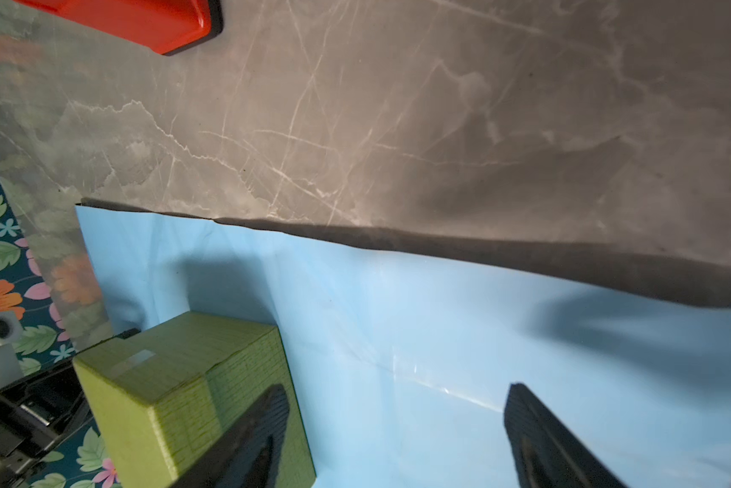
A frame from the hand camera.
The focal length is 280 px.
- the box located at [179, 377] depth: 15.8 cm.
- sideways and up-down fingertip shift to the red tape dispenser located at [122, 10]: 12.7 cm to the left, 11.5 cm up.
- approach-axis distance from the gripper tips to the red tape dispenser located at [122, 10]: 10.4 cm.
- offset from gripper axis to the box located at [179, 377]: 11.8 cm to the left, 5.0 cm down.
